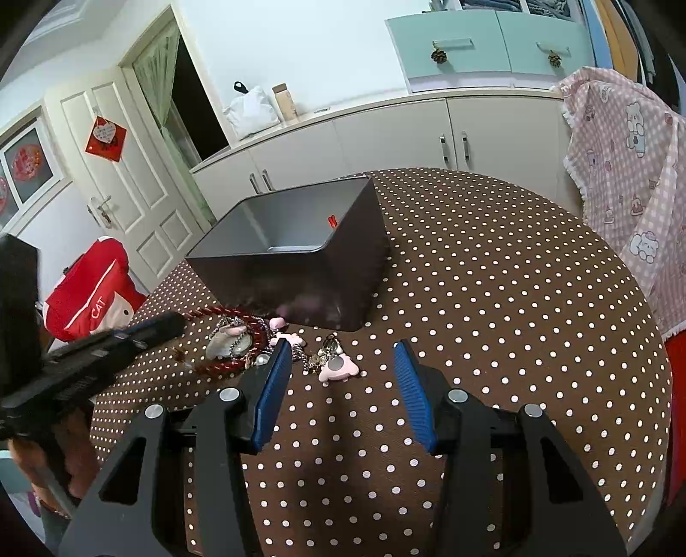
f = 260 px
distance from camera to the table seen at (492,300):
152 mm
the pink charm seen at (338,367) distance from viewpoint:
149 mm
the point at (212,120) distance from lens:
1625 mm
the point at (383,268) distance from the point at (381,226):
33 mm
farther target (the point at (354,447), the point at (381,226)):
The point at (381,226)
farther item, the point at (139,379) vs the point at (156,222):
The point at (156,222)
depth reading for the point at (383,268):
206 mm
